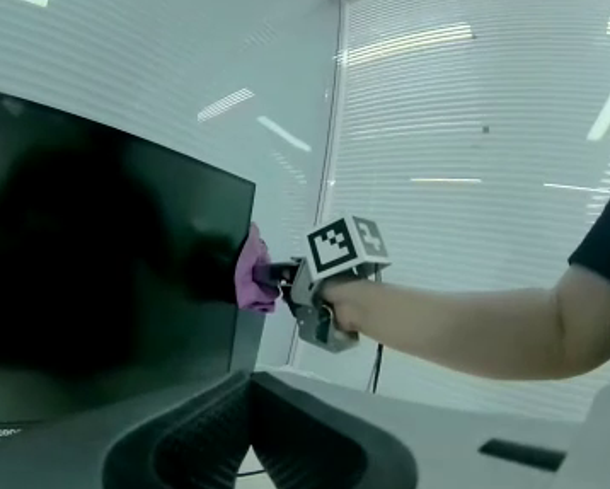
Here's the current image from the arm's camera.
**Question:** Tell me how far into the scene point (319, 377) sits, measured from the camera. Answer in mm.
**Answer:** 813

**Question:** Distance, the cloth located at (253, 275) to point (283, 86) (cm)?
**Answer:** 60.9

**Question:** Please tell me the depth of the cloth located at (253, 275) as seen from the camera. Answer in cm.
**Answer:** 39.9

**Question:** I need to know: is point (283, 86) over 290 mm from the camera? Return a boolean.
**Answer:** True

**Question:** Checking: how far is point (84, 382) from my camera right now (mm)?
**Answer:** 203

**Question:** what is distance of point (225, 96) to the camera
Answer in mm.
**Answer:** 541

